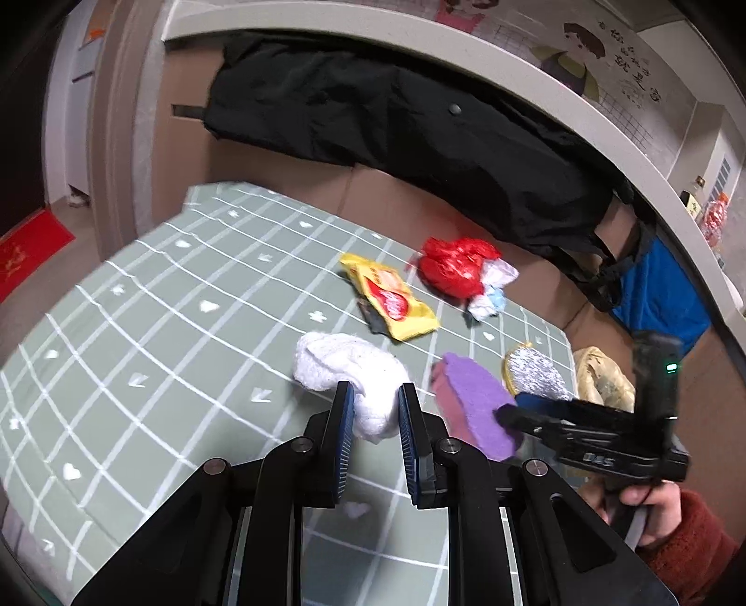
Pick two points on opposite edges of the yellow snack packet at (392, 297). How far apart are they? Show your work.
Real size ≈ 10.7 cm
Edge pixels: (363, 257), (419, 334)
Apparent size = √((419 − 363)² + (334 − 257)²) = 95 px
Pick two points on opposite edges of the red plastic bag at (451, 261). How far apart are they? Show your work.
Real size ≈ 8.3 cm
Edge pixels: (422, 248), (480, 274)
Apparent size = √((480 − 422)² + (274 − 248)²) = 64 px
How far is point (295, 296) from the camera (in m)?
0.28
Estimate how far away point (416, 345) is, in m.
0.29
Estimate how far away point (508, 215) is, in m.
0.33
